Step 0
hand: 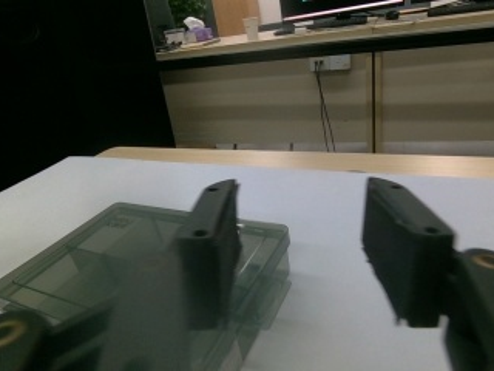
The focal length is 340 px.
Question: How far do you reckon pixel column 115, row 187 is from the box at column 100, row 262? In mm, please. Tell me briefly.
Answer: ~241 mm

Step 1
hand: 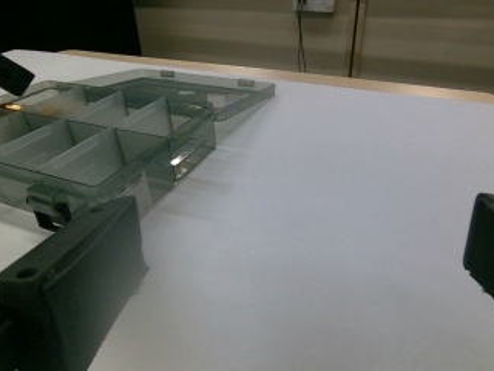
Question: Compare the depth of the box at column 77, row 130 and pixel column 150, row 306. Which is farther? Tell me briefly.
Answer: The box at column 77, row 130 is more distant.

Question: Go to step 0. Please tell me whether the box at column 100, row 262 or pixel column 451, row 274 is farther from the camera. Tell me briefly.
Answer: The box at column 100, row 262 is the more distant one.

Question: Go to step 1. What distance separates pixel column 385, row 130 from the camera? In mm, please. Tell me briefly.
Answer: 309 mm or so.

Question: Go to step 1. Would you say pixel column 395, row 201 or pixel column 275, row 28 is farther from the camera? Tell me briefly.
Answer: It's pixel column 275, row 28.

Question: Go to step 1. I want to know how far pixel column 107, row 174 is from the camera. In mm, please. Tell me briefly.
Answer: I'd say 247 mm.

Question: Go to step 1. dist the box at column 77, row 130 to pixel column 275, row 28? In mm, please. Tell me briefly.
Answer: I'd say 1404 mm.

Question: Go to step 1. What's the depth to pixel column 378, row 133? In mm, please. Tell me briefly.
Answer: I'd say 305 mm.

